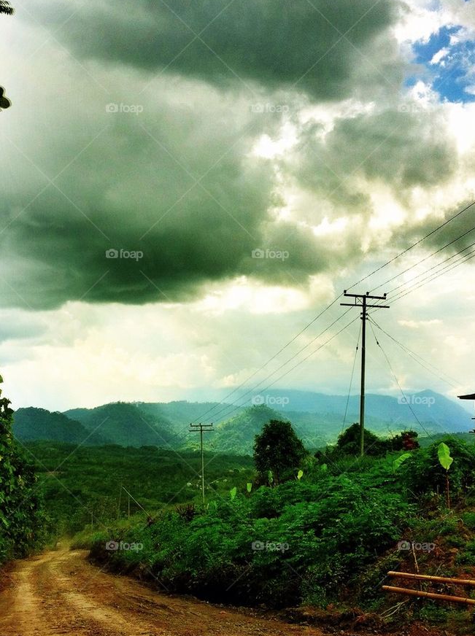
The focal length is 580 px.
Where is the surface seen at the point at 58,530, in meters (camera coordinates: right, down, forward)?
(-24.28, 28.93, 77.42)

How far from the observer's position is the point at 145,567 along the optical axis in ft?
80.0

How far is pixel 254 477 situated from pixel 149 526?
48.3ft

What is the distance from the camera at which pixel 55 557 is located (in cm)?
4891

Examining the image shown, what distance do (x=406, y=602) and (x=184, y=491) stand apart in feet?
224

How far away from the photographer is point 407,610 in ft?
35.0

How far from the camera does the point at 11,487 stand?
54.3 feet

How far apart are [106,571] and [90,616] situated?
1948 cm

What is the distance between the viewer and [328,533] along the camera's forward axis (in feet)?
47.9

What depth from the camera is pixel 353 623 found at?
10.8 meters

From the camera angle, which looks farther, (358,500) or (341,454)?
(341,454)

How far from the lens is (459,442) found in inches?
720

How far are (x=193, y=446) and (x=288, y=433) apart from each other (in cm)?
2455

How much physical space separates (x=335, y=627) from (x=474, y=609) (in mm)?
2686

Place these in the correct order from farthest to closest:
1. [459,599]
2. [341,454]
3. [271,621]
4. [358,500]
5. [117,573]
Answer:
[341,454] > [117,573] > [358,500] > [271,621] > [459,599]

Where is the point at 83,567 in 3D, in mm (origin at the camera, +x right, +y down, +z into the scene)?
(-9585, 15624, 35419)

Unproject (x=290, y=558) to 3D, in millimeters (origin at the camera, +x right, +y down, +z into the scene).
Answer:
(1371, 6192, 14459)

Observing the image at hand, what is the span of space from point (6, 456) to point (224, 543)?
23.0ft

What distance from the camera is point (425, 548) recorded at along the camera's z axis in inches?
504

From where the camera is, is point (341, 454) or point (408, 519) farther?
point (341, 454)

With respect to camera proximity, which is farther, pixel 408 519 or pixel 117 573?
pixel 117 573

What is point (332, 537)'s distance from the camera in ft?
46.9

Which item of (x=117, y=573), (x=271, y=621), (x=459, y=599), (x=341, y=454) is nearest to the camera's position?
(x=459, y=599)
